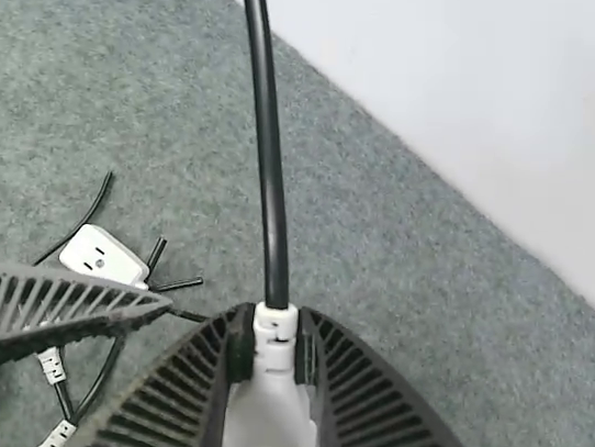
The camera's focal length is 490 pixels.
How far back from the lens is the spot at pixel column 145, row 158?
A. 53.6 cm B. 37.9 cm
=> B. 37.9 cm
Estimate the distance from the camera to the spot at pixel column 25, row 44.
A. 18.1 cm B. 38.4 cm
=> B. 38.4 cm
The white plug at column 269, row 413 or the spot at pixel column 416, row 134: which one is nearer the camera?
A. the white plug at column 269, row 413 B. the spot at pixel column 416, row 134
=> A. the white plug at column 269, row 413
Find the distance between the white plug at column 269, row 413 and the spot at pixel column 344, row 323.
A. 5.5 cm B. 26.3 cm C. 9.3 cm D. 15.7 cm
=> B. 26.3 cm
